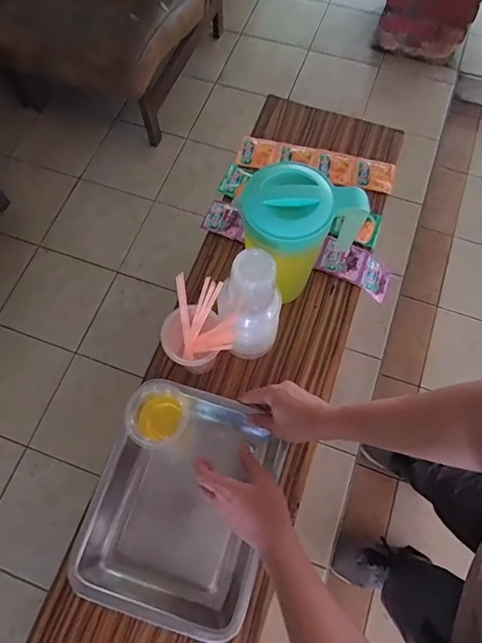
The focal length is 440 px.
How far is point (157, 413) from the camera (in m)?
0.607
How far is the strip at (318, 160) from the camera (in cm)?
87.2
